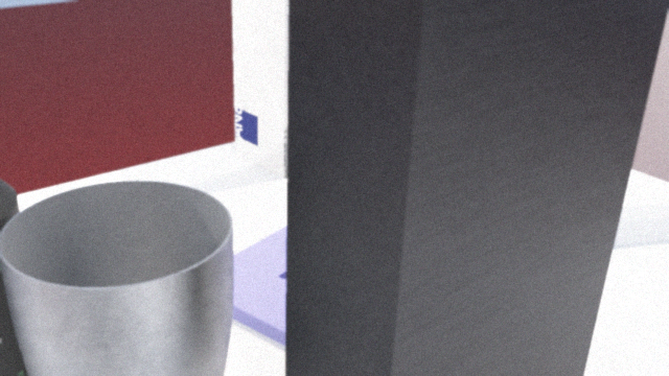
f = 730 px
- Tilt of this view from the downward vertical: 65 deg
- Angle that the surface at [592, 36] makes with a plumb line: 0 deg
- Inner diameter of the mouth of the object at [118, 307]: 9.2cm
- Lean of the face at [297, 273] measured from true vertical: 0 deg
